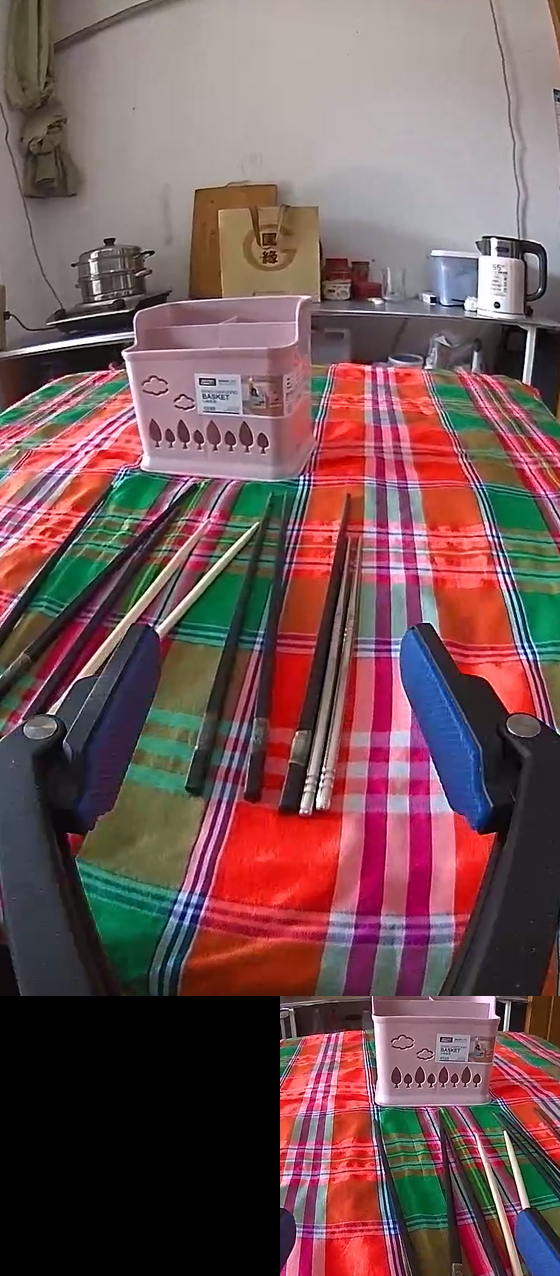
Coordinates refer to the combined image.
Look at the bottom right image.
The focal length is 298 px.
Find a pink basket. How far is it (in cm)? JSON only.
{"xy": [434, 1049], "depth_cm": 32.9}
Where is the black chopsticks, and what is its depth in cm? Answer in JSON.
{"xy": [449, 1201], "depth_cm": 22.4}
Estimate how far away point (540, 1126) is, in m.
0.321
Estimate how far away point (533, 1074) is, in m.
0.457
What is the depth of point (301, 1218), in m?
0.207
